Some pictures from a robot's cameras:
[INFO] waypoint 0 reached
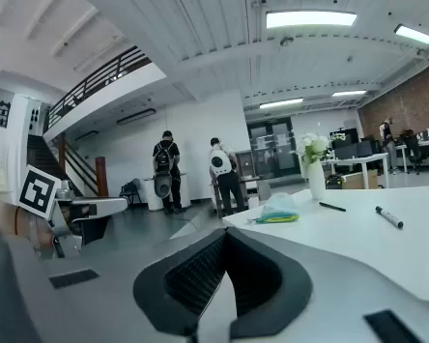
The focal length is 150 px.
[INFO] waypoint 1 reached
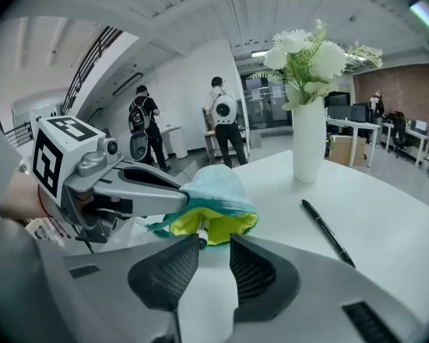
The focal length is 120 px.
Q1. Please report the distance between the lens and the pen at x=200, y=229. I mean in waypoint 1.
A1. 0.14 metres

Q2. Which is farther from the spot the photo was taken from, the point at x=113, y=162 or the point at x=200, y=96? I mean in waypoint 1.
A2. the point at x=200, y=96

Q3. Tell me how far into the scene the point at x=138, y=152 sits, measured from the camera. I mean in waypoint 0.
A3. 3.64 metres

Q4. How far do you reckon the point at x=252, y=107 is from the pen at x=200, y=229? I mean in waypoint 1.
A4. 4.91 metres

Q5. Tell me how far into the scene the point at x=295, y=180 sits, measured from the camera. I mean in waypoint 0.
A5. 4.72 metres

